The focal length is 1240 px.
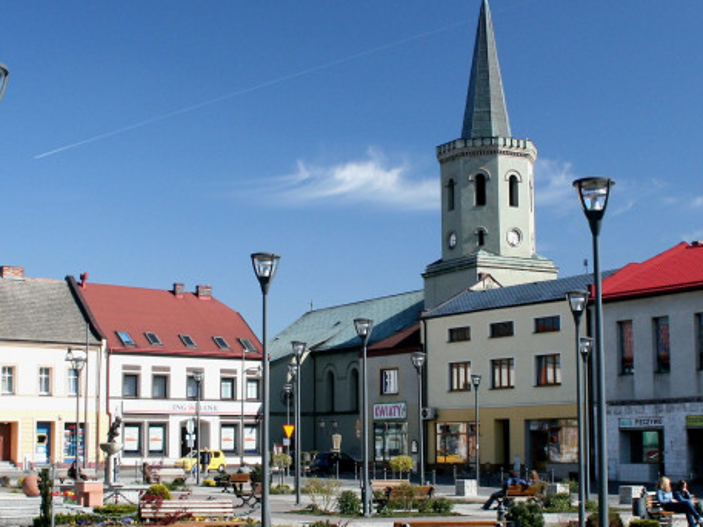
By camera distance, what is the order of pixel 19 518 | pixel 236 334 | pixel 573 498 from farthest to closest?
pixel 236 334
pixel 573 498
pixel 19 518

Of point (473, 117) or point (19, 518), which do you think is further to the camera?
point (473, 117)

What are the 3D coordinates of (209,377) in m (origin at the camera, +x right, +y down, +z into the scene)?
(-8.34, 6.71, 73.45)

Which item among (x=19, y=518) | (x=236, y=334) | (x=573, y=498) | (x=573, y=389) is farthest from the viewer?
(x=236, y=334)

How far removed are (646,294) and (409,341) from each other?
20674 mm

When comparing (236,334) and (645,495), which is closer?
(645,495)

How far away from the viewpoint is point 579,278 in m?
60.2

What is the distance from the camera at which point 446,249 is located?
77.4 metres

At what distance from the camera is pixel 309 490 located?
36602mm

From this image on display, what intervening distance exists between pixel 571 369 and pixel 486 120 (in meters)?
24.1

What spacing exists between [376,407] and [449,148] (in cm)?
1717

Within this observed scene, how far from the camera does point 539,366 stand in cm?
5976

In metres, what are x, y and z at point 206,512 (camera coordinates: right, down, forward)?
(-2.74, 4.72, 23.59)

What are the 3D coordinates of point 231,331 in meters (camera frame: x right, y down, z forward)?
(-7.37, 4.16, 76.57)

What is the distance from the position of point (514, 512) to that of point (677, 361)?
3592cm

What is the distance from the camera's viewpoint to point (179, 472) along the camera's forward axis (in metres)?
63.0

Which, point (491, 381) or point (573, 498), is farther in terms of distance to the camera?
point (491, 381)

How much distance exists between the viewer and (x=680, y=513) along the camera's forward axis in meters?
30.4

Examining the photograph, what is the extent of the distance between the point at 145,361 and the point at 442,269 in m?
18.7

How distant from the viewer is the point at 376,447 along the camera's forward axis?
72.5 meters

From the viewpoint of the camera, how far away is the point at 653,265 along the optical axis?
5675 centimetres

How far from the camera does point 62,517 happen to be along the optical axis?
86.8 ft

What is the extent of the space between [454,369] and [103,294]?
21833 mm
